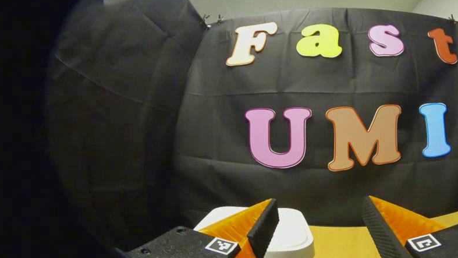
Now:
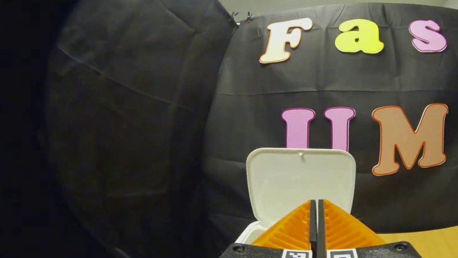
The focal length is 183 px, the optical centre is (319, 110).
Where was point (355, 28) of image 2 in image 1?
[317, 33]
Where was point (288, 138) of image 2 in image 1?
[251, 137]
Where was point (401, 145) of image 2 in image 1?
[355, 143]
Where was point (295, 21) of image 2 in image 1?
[261, 26]
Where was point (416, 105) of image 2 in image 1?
[370, 106]
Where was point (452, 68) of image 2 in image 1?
[407, 71]
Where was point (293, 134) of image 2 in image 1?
[255, 132]
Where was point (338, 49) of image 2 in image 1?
[299, 53]
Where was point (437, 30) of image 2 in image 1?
[396, 35]
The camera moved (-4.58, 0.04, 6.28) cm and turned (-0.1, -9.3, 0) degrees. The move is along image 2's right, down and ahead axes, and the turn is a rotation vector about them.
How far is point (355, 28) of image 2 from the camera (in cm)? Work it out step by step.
Same point in image 1: (317, 33)
Lens distortion: too large to triangulate
Depth ≈ 81.2 cm
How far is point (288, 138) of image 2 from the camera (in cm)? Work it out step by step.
Same point in image 1: (251, 137)
Lens distortion: small
Without the rotation = (251, 137) rotated by (0.1, 9.3, 0) degrees = (283, 135)
Parallax in x = 283 - 288 = -5 px, too small to triangulate
Depth ≈ 71.7 cm
